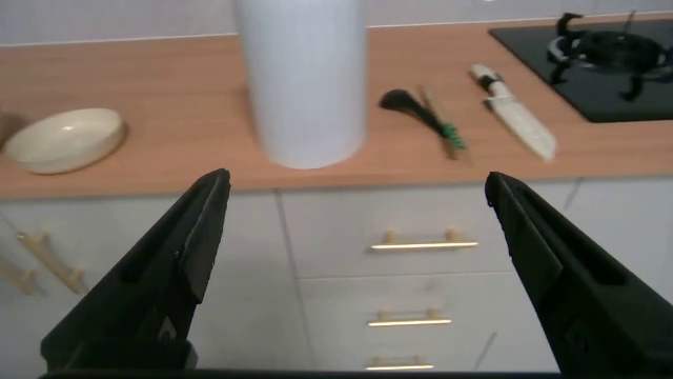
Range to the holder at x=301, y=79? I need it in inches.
13.3 inches
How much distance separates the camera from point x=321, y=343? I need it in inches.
28.9 inches
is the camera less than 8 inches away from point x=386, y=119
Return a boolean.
false
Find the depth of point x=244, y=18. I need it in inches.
12.3 inches
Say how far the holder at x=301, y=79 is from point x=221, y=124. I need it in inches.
8.3 inches
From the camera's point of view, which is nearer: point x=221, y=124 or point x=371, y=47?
point x=221, y=124
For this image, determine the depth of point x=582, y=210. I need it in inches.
18.6 inches
